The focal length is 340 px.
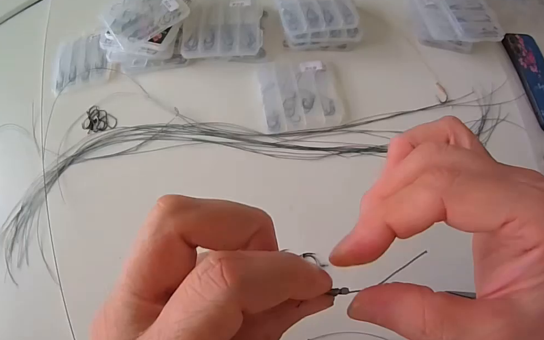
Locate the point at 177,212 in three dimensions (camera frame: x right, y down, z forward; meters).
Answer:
(-0.025, 0.011, 0.088)

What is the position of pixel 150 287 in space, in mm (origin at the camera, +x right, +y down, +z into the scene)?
(-33, 31, 83)

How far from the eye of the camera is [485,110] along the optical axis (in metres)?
0.310

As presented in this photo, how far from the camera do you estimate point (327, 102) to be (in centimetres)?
30.1

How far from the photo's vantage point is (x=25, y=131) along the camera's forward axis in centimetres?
30.5

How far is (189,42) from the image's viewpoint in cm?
29.0

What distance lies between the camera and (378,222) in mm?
97

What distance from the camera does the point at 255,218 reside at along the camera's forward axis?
0.096 metres

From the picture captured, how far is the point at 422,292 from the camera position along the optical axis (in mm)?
92

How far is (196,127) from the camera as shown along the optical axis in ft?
0.961

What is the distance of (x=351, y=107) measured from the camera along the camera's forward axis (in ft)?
0.992

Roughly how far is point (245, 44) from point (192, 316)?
264 mm

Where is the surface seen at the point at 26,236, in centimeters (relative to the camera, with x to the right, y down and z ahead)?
(-24.6, 5.7, 27.1)
